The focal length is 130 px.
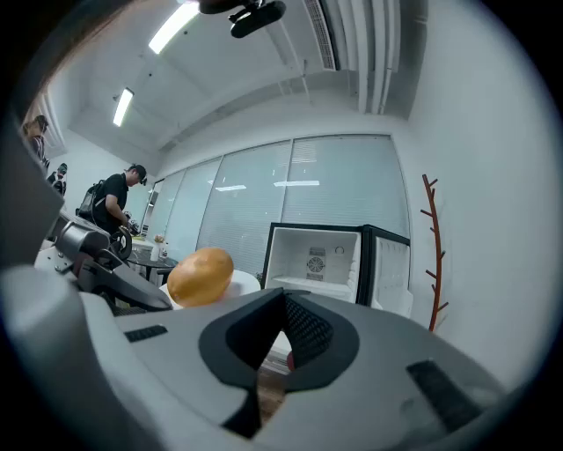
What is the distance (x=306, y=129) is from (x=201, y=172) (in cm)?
171.2

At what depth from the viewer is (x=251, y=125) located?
1734 mm

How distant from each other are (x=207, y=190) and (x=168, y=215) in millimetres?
1127

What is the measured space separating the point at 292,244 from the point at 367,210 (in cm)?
65.2

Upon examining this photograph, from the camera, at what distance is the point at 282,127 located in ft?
4.83

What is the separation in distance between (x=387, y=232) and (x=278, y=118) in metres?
1.93

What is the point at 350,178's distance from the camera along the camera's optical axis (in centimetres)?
102.3

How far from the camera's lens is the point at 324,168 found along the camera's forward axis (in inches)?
44.65

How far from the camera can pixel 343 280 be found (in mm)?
605

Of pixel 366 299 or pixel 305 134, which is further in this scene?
pixel 305 134

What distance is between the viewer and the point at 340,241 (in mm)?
661

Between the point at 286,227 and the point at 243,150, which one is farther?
the point at 243,150

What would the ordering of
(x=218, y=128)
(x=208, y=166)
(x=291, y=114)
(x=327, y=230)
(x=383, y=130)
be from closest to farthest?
(x=327, y=230)
(x=383, y=130)
(x=291, y=114)
(x=208, y=166)
(x=218, y=128)

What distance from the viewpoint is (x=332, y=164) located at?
111.4cm

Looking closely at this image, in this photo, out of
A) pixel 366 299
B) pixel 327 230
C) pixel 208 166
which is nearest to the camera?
pixel 366 299

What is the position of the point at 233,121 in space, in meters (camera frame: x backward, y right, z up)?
(-1.986, -0.882, 1.849)

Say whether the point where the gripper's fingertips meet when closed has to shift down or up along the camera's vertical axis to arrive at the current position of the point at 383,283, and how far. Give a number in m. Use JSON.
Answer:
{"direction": "down", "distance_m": 0.175}

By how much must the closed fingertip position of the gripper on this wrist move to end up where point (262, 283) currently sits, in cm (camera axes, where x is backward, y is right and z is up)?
(-43.7, -7.8, -20.5)

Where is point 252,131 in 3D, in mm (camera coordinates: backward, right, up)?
(-1673, -436, 1333)

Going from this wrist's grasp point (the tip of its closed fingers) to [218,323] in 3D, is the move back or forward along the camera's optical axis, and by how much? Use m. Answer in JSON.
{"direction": "back", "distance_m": 0.053}

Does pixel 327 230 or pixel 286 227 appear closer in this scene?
pixel 327 230

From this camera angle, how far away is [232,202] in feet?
4.65

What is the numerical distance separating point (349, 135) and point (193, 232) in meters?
2.15

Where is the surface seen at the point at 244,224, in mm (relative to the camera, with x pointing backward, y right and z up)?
(-1279, -375, -4)

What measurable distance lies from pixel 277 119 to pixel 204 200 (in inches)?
59.00

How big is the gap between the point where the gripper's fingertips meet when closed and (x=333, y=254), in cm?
62.9

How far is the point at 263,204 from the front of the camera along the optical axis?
49.56 inches
